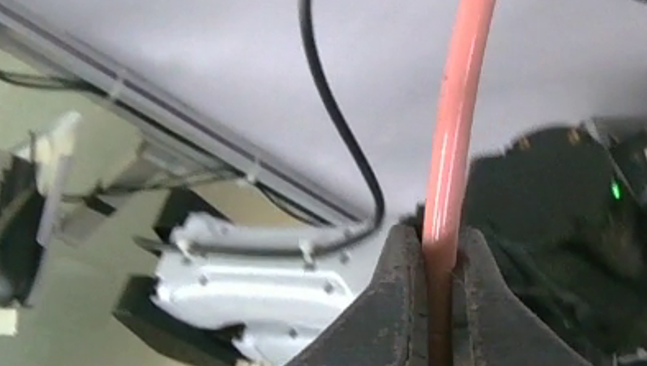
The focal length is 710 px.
please estimate depth for the spot at pixel (378, 146)

78.2 cm

which is nearer, the spot at pixel (332, 253) or the spot at pixel (537, 99)

the spot at pixel (332, 253)

For the spot at pixel (284, 261) and the spot at pixel (516, 183), how much farther from the camera is the first?

14.7 cm

What distance separates the spot at pixel (284, 261) from the spot at pixel (332, 253)?

3.2 cm

Is the spot at pixel (527, 56) nearer to the camera than the spot at pixel (301, 214), or the other way round?

the spot at pixel (527, 56)

Say how far the spot at pixel (516, 183) is from the spot at pixel (527, 56).

44.1 cm

